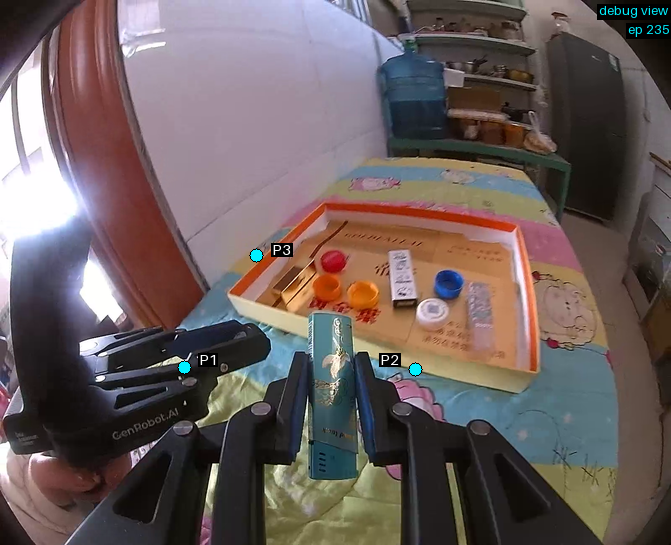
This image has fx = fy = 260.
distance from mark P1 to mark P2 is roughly 16.7 centimetres
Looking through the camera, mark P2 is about 19.5 centimetres away.
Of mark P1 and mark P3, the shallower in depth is mark P1.
